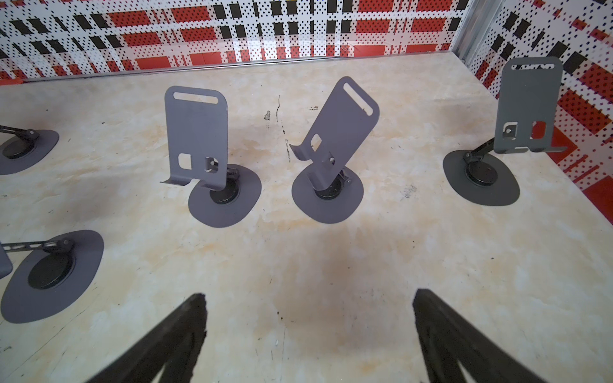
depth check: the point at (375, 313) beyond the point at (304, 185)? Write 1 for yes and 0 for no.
0
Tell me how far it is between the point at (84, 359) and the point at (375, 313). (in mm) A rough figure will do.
247 mm.
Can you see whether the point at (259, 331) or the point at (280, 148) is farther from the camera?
The point at (280, 148).
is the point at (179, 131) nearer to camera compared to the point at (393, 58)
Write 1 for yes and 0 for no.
1
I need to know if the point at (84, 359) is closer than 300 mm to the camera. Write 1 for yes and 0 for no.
1
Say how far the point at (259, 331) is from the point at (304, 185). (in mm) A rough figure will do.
148 mm.
